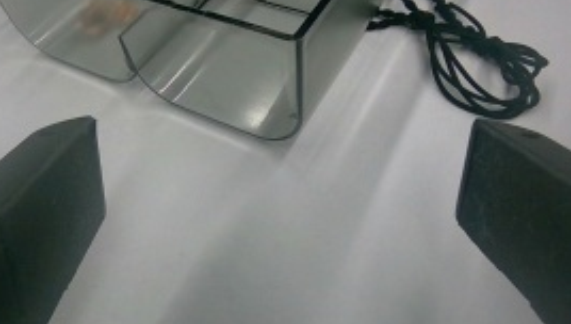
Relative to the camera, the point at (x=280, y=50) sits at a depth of 106 mm.
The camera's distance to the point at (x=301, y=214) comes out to 128 mm.
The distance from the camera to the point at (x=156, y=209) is 131 mm.
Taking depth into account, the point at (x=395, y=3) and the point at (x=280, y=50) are 92 mm apart.
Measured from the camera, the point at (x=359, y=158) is 138 mm away.
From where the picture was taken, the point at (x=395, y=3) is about 179 mm away.
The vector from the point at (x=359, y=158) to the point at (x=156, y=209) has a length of 61 mm.
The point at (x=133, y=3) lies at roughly 118 mm from the camera.
